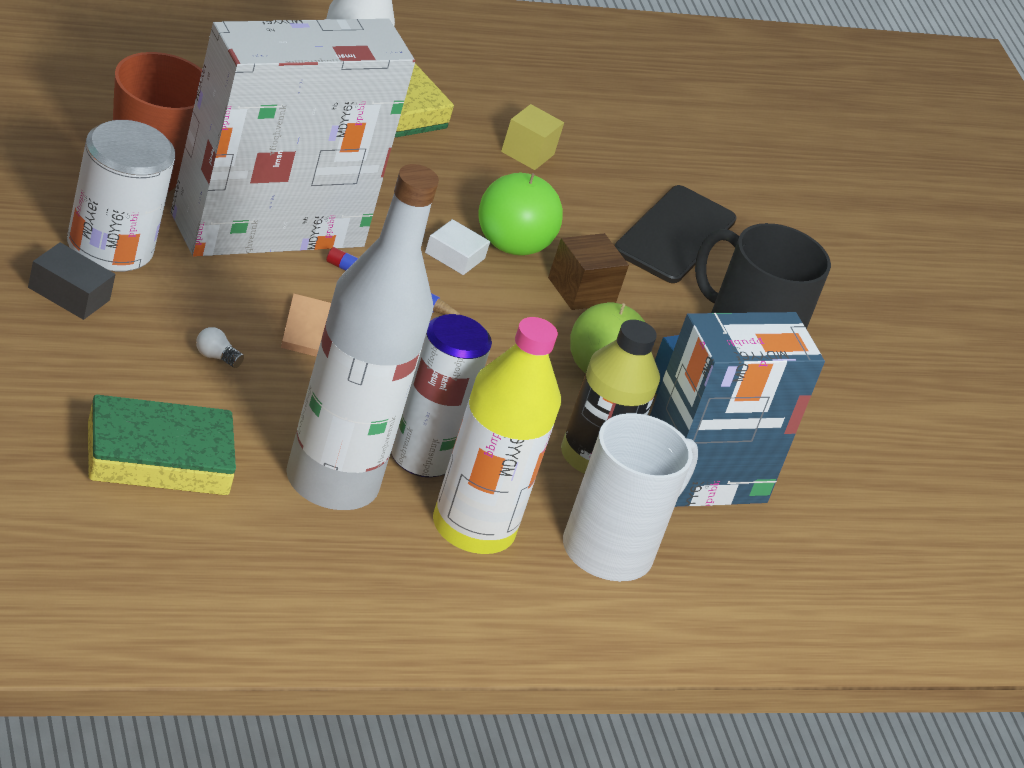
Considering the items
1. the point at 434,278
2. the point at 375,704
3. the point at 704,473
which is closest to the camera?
the point at 375,704

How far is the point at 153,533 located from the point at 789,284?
0.61 m

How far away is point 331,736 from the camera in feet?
11.39

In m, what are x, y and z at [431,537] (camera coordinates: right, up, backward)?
(-0.063, -0.121, -2.380)

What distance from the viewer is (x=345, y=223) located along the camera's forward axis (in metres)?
2.62

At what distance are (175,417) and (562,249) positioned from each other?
44.7cm

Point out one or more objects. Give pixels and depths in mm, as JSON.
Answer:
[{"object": "mug", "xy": [628, 496], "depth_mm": 2340}, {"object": "bottle", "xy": [500, 444], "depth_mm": 2310}]

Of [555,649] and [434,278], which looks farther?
[434,278]

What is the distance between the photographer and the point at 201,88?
8.313ft

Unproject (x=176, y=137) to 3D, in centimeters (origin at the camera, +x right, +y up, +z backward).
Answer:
(-28.8, 21.1, -259.0)

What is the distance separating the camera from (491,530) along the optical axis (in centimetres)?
236.5

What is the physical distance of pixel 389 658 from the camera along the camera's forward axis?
2263 millimetres

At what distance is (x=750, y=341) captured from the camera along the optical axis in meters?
2.42

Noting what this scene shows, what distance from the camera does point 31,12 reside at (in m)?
2.81

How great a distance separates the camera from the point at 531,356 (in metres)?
2.28

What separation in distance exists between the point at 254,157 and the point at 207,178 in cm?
4.4

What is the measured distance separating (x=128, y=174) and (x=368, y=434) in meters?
0.32
